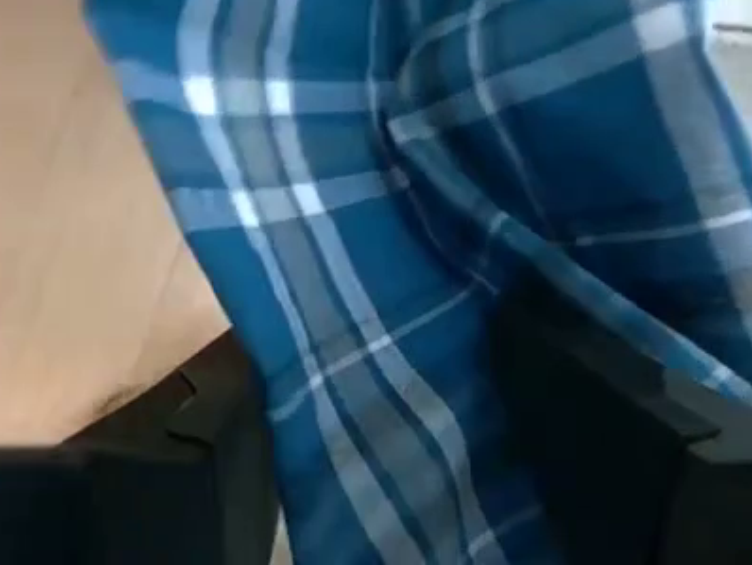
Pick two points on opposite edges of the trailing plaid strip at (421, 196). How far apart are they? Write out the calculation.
True span ≈ 7.3 cm
Edge pixels: (201, 265), (730, 101)
Span in the image = √((730 - 201)² + (265 - 101)²) = 554 px
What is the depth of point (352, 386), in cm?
9.1
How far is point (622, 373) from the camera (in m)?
0.072
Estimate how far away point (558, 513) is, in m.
0.083
